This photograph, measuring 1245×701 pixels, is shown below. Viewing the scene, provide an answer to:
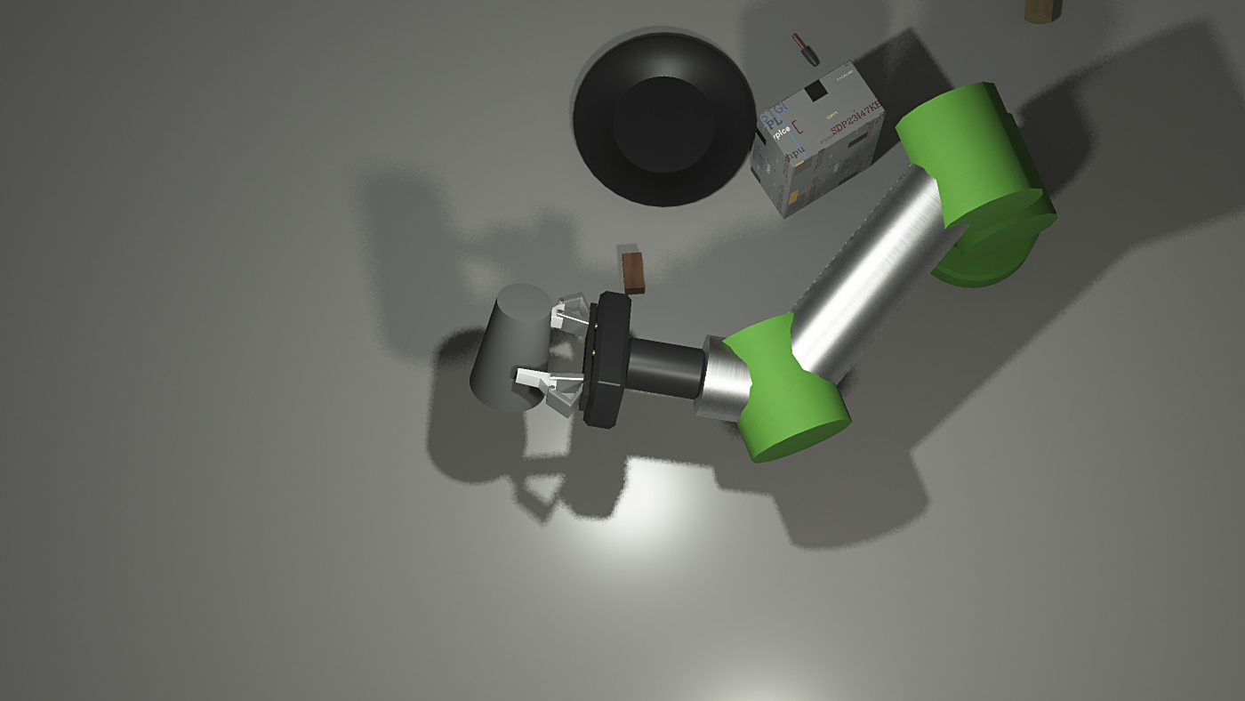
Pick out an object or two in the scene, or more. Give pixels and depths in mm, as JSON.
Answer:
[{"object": "plug", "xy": [807, 52], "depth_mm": 2433}, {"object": "block", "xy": [633, 273], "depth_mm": 2367}]

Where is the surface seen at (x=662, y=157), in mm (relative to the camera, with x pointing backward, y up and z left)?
(-2414, 186, -39)

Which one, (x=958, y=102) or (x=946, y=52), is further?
(x=946, y=52)

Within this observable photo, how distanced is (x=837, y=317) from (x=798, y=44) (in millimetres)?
402

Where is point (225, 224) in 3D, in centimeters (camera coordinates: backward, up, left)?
(-240.7, 12.1, 38.2)

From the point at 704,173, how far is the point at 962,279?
267 mm

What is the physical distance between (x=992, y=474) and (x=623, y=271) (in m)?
0.395

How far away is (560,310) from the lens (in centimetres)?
219.4

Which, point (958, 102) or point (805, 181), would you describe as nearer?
point (958, 102)

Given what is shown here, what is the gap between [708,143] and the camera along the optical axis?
241.7 centimetres

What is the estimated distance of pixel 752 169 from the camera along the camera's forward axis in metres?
2.403

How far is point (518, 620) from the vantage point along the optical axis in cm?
231.6

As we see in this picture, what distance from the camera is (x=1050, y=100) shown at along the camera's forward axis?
7.967 feet

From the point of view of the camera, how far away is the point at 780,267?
239.2cm

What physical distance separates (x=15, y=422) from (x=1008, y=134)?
96.4cm

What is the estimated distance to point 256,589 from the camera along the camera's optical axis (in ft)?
7.627

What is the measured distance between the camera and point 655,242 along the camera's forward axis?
239.9cm
